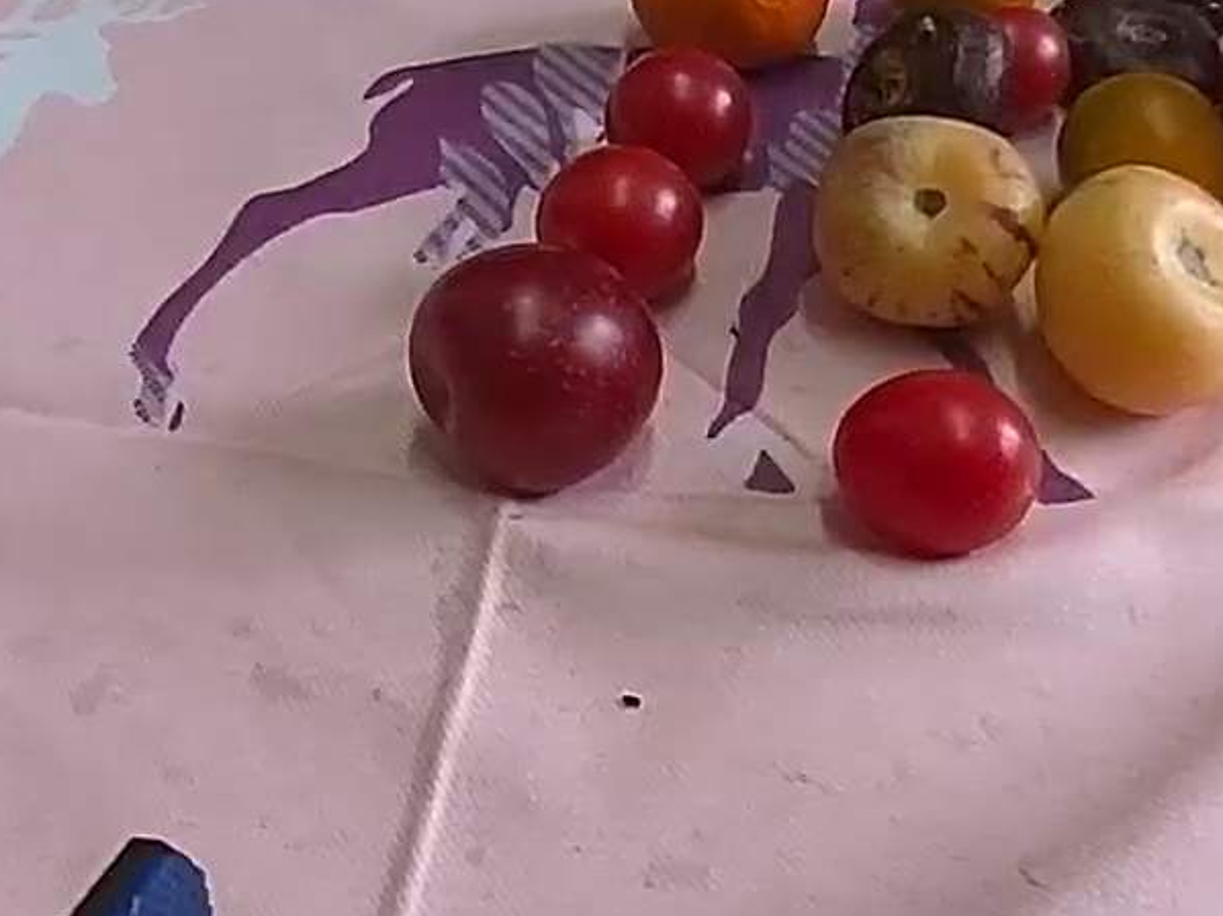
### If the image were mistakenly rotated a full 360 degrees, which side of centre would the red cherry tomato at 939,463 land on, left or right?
right

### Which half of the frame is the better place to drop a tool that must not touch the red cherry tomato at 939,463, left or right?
left

